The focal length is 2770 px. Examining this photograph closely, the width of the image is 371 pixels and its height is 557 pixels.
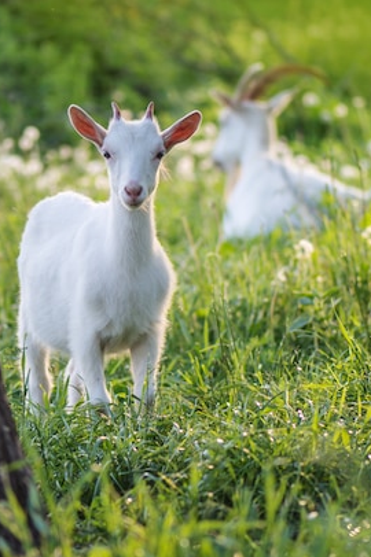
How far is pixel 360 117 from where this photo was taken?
19008 mm

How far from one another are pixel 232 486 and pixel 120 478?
44 centimetres

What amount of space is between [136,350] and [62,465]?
1.73m

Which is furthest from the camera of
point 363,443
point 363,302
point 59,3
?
point 59,3

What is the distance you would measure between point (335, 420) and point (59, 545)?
6.90 ft

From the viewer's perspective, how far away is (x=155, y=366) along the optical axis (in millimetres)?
9545

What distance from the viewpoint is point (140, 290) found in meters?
9.39

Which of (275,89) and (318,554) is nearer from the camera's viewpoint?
(318,554)

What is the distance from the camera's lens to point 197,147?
18.8 metres

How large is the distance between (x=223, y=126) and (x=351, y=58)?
958 cm

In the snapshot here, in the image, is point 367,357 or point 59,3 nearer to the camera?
point 367,357

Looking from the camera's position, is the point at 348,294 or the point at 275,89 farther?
the point at 275,89

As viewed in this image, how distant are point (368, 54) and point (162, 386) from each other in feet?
55.7

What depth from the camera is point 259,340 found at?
10870mm

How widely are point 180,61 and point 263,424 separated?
16.7m

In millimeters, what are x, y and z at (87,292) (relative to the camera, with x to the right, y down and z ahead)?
(-335, 49, 9434)

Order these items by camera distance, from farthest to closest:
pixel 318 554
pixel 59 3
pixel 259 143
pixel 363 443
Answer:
pixel 59 3 > pixel 259 143 > pixel 363 443 > pixel 318 554

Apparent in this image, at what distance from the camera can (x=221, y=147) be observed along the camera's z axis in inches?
672

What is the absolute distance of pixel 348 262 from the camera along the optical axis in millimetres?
11283

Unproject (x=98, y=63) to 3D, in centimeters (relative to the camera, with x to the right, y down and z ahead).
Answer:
(-76, -188, 2421)

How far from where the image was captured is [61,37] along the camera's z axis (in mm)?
24376

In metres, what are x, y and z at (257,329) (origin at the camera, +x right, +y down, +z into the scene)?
(0.29, 0.21, 11.22)

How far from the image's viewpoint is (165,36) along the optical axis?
25201 millimetres
